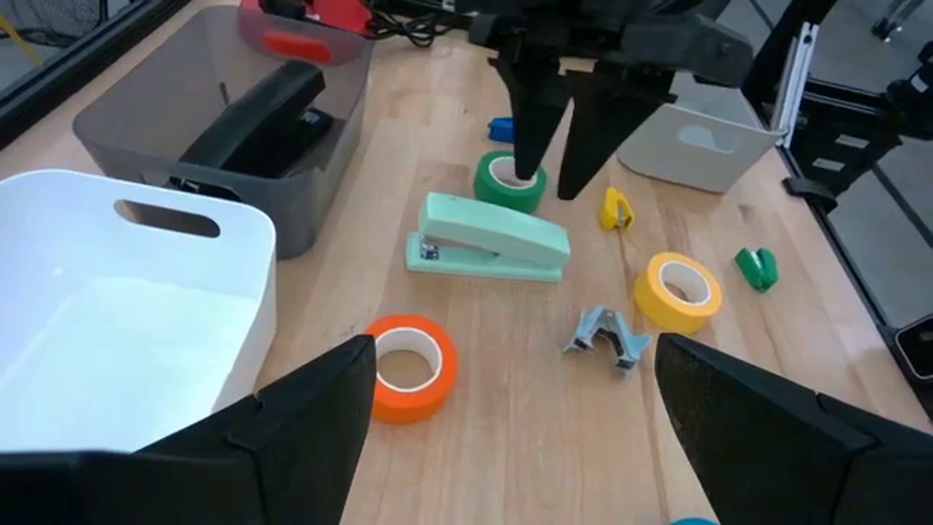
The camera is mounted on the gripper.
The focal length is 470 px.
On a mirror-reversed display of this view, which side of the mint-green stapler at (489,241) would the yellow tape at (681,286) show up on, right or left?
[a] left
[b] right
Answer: [a] left
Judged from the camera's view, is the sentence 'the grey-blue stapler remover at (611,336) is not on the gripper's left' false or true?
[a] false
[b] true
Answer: [b] true
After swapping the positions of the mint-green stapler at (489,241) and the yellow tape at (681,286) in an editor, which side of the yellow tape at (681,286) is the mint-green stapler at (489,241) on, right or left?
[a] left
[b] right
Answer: [b] right
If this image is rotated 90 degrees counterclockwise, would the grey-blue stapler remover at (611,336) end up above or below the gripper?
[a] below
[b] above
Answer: [b] above
